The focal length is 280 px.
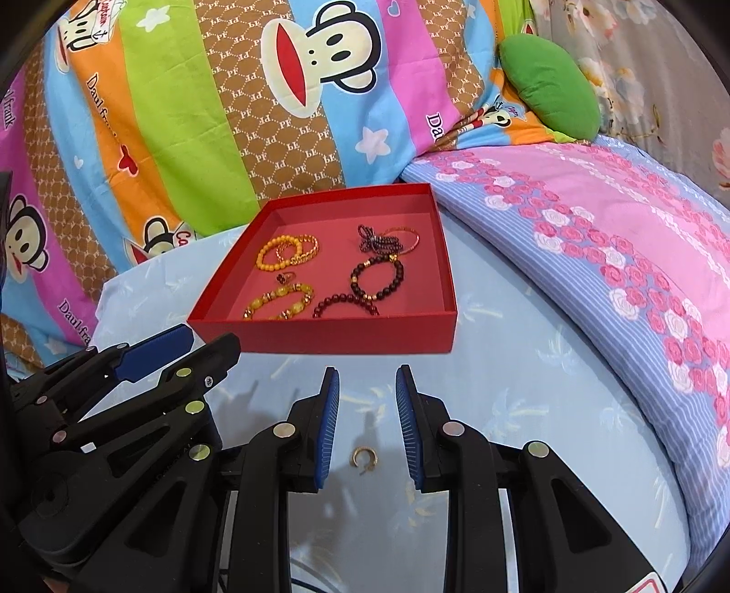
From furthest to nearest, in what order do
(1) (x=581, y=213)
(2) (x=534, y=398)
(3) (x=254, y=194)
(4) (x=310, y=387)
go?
(3) (x=254, y=194), (1) (x=581, y=213), (4) (x=310, y=387), (2) (x=534, y=398)

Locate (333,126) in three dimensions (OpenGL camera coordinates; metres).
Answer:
(-0.050, 0.270, -0.360)

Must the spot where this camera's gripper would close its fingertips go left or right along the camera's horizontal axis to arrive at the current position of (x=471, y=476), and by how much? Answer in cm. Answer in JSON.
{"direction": "right", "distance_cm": 2.5}

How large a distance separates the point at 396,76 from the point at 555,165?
324mm

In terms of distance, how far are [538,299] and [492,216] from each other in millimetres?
112

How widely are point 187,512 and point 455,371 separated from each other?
0.204 m

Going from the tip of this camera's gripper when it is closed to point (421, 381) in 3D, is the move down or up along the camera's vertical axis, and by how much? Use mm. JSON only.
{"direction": "down", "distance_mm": 21}

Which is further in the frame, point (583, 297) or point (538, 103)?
point (538, 103)

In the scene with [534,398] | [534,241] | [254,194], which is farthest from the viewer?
[254,194]

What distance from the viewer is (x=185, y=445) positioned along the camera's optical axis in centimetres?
6.1

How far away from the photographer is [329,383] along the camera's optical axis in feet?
0.352

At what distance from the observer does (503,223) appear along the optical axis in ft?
0.923

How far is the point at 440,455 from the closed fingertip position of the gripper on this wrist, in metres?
0.062

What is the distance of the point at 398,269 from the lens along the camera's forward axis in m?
0.298

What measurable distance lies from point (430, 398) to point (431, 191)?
299 mm

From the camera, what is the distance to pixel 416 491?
15.4 cm

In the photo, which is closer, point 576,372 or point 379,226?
point 576,372

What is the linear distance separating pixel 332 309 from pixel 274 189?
0.242 meters

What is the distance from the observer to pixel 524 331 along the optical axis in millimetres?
224

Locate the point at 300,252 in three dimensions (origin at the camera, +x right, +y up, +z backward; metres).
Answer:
(-0.085, 0.069, -0.352)

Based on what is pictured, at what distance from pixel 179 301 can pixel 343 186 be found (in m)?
0.305

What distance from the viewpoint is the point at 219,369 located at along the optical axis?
116 millimetres

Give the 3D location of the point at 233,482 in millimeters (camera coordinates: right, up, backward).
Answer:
(-38, -50, -62)

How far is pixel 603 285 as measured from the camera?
0.200m

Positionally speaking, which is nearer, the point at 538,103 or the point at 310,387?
the point at 310,387

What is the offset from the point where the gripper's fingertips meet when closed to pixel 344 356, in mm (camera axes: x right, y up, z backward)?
(-20, -5, -110)

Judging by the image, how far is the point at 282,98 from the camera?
1.041 ft
